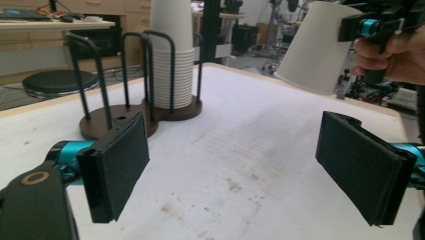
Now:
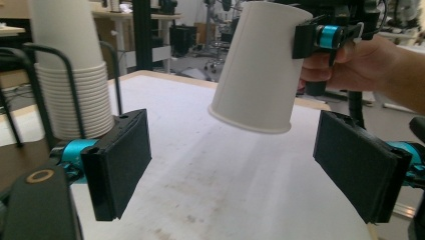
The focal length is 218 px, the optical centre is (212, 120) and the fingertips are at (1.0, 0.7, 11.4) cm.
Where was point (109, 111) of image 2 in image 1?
[191, 89]
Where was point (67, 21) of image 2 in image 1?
[175, 13]
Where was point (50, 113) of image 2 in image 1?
[153, 84]
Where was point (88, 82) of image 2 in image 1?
[182, 62]
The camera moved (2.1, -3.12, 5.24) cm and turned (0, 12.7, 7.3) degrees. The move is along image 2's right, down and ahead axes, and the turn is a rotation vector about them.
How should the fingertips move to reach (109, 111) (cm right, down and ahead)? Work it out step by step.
Match in image 1: (191, 89)
Lens distortion: small
With the camera's turn undone = (191, 89) rotated by (0, -12.7, -7.3) degrees = (136, 94)
Parallax in x = 136 - 109 = 27 px
Pixels from centre = 136 - 212 = -76 px
Depth = (focal length * move right - pixels from centre * move ahead) / parallax = (218 * 2.1 - (-76) * 5.24) / 27 = (457.8 - (-398.24)) / 27 = 856.04 / 27 = 31.7 cm
Right of the camera = (x - centre x) * depth / focal length = (109 - 212) * 31.7 / 218 = -15.0 cm
Down from the camera = (y - centre y) * depth / focal length = (111 - 120) * 31.7 / 218 = -1.3 cm
Offset = (right, down, depth) - fingertips = (-15.0, -1.3, 31.7) - (1.0, 0.7, 11.4) = (-16.0, -2.0, 20.3) cm
Between the fingers? no
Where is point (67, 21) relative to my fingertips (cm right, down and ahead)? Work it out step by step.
Match in image 1: (175, 13)
Lens distortion: small
With the camera's turn undone = (175, 13) rotated by (0, -12.7, -7.3) degrees = (108, 14)
Parallax in x = 108 - 67 = 41 px
Pixels from centre = 108 - 212 = -104 px
Depth = (focal length * move right - pixels from centre * move ahead) / parallax = (218 * 2.1 - (-104) * 5.24) / 41 = (457.8 - (-544.96)) / 41 = 1002.76 / 41 = 24.5 cm
Right of the camera: about -16.5 cm
Down from the camera: about -11.2 cm
Offset = (right, down, depth) - fingertips = (-16.5, -11.2, 24.5) - (1.0, 0.7, 11.4) = (-17.5, -11.9, 13.1) cm
Between the fingers? no
